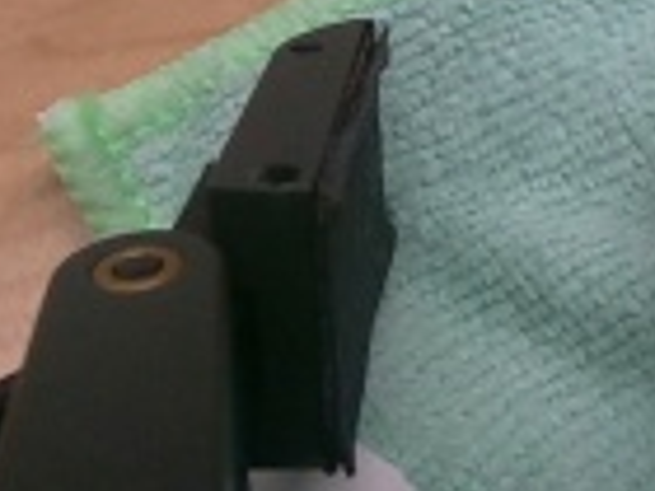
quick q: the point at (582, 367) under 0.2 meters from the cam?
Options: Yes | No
Yes
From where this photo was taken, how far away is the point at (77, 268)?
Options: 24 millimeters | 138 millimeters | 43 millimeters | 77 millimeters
77 millimeters
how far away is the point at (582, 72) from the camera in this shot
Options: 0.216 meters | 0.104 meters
0.104 meters
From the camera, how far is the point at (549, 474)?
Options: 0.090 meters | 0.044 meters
0.090 meters
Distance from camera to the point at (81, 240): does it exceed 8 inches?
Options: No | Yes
No
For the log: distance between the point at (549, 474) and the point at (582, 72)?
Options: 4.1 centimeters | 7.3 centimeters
4.1 centimeters
